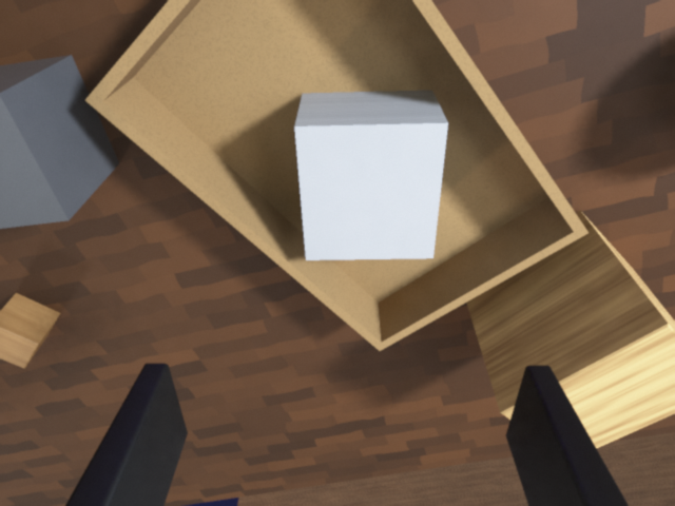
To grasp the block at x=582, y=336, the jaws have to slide right.
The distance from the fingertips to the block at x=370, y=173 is twelve centimetres.
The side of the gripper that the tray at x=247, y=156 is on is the left.
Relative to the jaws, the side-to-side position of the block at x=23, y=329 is twenty centimetres to the left.
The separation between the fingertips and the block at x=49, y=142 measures seventeen centimetres.
